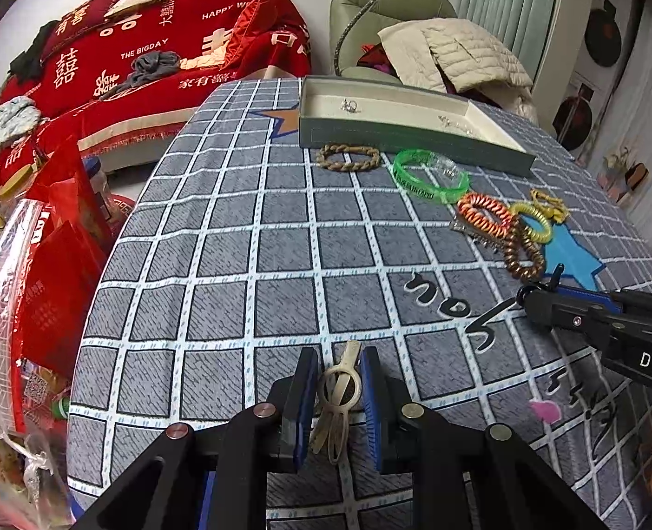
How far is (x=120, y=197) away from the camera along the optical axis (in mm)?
538

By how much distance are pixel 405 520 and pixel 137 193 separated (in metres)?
1.451

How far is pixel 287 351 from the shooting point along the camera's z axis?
0.452ft

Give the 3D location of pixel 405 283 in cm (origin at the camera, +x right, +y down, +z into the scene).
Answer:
(4.8, 1.1, 17.0)

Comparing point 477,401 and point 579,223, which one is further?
point 579,223

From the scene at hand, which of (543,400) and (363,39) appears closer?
(543,400)

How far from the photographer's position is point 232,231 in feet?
0.629

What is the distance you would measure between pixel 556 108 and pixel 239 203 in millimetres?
1849

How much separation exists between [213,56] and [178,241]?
143.3 centimetres

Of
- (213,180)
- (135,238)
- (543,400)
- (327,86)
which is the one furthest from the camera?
(327,86)

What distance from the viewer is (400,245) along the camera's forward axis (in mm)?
192

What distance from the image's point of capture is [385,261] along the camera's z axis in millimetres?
182

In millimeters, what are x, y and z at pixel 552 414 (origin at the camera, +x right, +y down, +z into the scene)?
(133, 87, 112)

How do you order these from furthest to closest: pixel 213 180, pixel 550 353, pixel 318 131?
pixel 318 131, pixel 213 180, pixel 550 353

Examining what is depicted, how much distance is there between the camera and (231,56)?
2.997ft

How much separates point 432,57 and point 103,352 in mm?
997

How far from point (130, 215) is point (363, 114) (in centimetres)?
30.6

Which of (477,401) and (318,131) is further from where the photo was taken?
(318,131)

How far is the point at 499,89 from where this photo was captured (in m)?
0.684

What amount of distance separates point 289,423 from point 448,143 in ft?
0.985

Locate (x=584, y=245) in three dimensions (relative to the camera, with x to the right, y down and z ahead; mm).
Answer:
(284, -27, 221)

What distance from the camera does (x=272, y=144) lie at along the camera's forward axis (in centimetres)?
27.9

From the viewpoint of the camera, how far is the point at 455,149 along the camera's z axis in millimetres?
273
